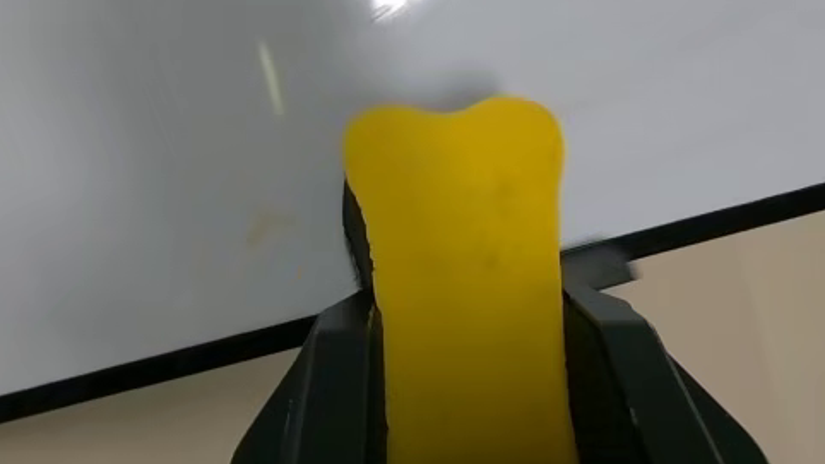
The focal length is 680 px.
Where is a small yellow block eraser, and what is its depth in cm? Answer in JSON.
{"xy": [454, 190], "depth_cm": 8.7}
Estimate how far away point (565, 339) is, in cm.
8.6
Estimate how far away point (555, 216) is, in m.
0.087
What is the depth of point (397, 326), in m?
0.083
